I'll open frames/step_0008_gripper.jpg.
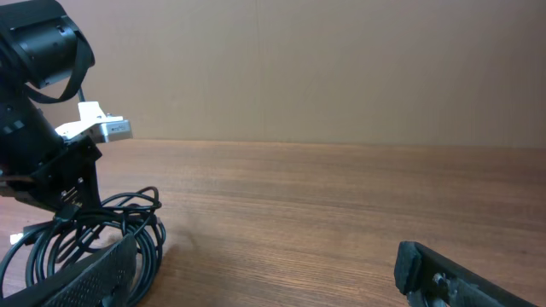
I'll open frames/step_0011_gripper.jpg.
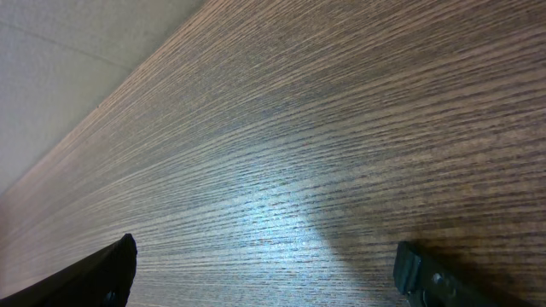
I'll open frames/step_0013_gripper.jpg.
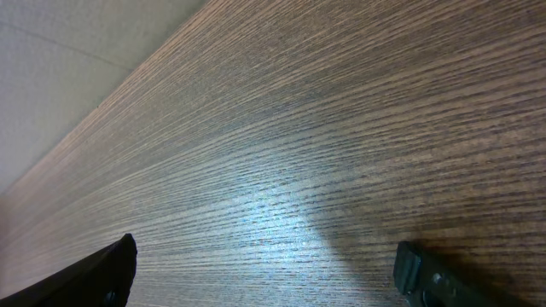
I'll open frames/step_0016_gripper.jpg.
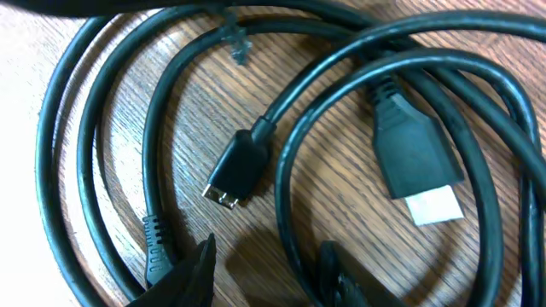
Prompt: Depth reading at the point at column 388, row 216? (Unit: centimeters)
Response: 9.7

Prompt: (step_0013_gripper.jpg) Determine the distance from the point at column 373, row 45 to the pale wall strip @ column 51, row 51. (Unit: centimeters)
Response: 25.4

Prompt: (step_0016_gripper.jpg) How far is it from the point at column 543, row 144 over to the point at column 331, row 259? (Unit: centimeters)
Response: 8.1

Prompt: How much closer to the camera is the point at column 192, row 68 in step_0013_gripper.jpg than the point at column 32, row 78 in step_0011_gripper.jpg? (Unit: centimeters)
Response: 6.2

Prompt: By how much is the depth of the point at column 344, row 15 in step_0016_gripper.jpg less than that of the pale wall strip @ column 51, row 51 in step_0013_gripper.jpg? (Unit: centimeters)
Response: 13.3

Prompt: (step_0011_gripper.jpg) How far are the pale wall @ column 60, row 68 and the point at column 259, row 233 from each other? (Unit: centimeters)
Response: 24.0

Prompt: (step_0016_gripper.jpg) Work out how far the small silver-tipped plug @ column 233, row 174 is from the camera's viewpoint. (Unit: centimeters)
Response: 9.5

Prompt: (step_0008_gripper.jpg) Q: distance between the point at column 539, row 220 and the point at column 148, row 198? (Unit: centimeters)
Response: 53.2

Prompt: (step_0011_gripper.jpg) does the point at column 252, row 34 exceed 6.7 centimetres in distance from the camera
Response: Yes

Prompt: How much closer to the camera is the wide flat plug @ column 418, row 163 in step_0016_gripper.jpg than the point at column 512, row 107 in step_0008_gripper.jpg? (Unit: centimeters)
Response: 42.2

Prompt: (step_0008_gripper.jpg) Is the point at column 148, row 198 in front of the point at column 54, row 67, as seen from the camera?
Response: No

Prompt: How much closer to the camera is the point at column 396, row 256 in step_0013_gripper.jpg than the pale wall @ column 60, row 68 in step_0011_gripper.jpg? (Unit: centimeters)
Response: 14.4

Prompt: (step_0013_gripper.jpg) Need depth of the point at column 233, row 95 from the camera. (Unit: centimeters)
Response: 16.5

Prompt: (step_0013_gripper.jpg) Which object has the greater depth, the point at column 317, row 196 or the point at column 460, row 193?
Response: point at column 317, row 196

